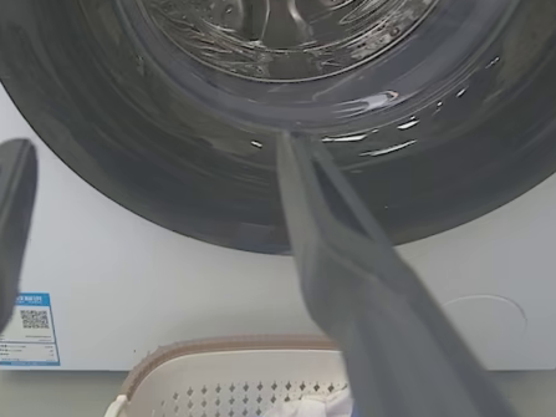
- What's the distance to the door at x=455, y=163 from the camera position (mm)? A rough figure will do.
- 490 mm.
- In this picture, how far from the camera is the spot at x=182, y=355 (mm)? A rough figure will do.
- 550 mm.
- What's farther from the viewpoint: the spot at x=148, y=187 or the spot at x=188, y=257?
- The spot at x=188, y=257.
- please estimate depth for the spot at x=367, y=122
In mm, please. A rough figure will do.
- 509 mm.
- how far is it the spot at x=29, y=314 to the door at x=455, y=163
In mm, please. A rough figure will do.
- 422 mm.
